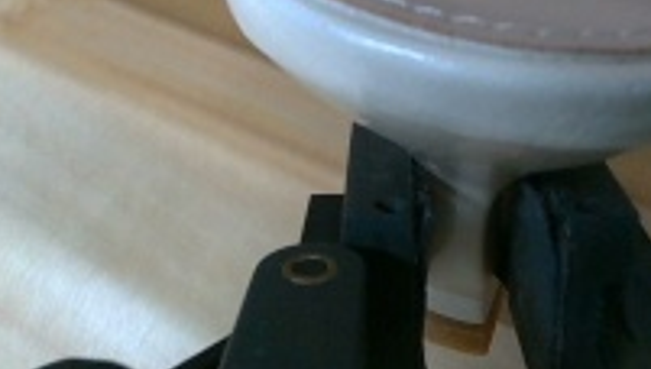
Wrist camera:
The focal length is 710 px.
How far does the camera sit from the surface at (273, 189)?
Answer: 155 mm.
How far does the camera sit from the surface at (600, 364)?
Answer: 75 mm.
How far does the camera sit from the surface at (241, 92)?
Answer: 160 mm.
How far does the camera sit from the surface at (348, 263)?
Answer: 71 mm.
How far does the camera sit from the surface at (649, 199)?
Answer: 133 mm.
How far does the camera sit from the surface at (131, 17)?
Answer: 177 mm.
